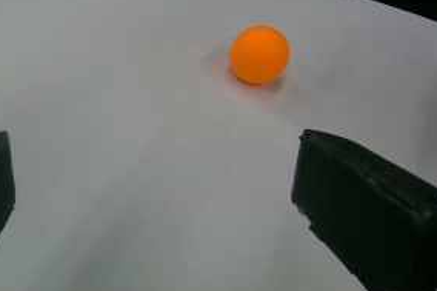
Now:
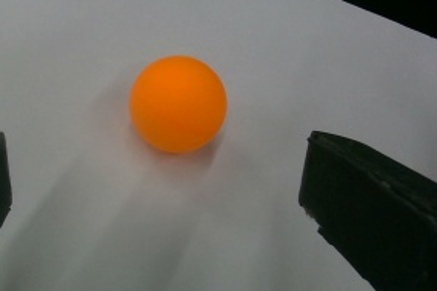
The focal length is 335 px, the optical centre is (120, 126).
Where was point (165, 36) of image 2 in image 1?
[243, 24]
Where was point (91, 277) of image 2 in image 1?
[212, 138]
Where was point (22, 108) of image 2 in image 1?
[161, 60]
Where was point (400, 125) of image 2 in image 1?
[414, 82]
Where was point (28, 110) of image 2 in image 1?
[164, 61]
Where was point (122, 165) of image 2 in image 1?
[223, 91]
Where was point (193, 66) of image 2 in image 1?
[268, 31]
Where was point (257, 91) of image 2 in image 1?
[308, 58]
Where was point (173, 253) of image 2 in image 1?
[256, 133]
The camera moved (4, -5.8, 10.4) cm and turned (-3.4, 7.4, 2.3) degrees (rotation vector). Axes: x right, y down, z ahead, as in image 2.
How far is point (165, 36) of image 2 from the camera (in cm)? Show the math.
Match in image 1: (243, 24)
Lens distortion: small
With the camera's turn undone = (243, 24) rotated by (3.4, -7.4, -2.3) degrees = (193, 2)
Parallax in y = 2 − 36 = -34 px
Pixels from centre = 2 − 126 = -124 px
Depth = (focal length × move down − pixels from centre × move ahead) ÷ parallax = (335 × (-5.8) − (-124) × 10.4) ÷ (-34) = (-1943 − (-1289.6)) ÷ (-34) = -653.4 ÷ (-34) = 19.2 cm
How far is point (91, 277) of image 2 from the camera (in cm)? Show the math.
Match in image 1: (212, 138)
Lens distortion: small
With the camera's turn undone = (212, 138) rotated by (3.4, -7.4, -2.3) degrees = (167, 115)
Parallax in y = 115 − 277 = -162 px
Pixels from centre = 115 − 126 = -11 px
Depth = (focal length × move down − pixels from centre × move ahead) ÷ parallax = (335 × (-5.8) − (-11) × 10.4) ÷ (-162) = (-1943 − (-114.4)) ÷ (-162) = -1828.6 ÷ (-162) = 11.3 cm
